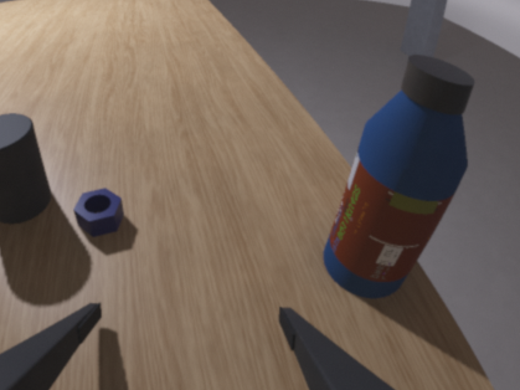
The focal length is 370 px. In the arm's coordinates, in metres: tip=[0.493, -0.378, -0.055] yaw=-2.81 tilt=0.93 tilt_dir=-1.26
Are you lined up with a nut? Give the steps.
Nut: at (96, 205)
Spot straight below the gripper: (189, 323)
Gap right in the image ~ -0.060 m
Gap up in the image ~ 0.074 m
Image right, in the arm's axes = (cos(yaw), sin(yaw)) = (cos(-2.81), sin(-2.81)) = (-0.946, -0.326)
Image up, in the arm's axes = (-sin(yaw), cos(yaw)) = (0.326, -0.946)
Move = gap right * image right + gap up * image up = -0.060 * (-0.946, -0.326) + 0.074 * (0.326, -0.946) = (0.081, -0.050) m
New position = tip + move = (0.493, -0.378) + (0.081, -0.050) = (0.574, -0.428) m
Length of the move = sqrt(0.081**2 + (-0.050)**2) = 0.095 m
Lined up (within 0.02 m)? 0.095 >= 0.02, so no
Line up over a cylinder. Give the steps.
Cylinder: at (9, 167)
Spot straight below the gripper: (189, 323)
Gap right in the image ~ -0.104 m
Gap up in the image ~ 0.060 m
Image right, in the arm's axes = (cos(yaw), sin(yaw)) = (cos(-2.81), sin(-2.81)) = (-0.946, -0.326)
Image up, in the arm's axes = (-sin(yaw), cos(yaw)) = (0.326, -0.946)
Move = gap right * image right + gap up * image up = -0.104 * (-0.946, -0.326) + 0.060 * (0.326, -0.946) = (0.118, -0.023) m
New position = tip + move = (0.493, -0.378) + (0.118, -0.023) = (0.611, -0.401) m
Length of the move = sqrt(0.118**2 + (-0.023)**2) = 0.120 m
Lined up to begin with (within 0.02 m)? 0.120 >= 0.02, so no
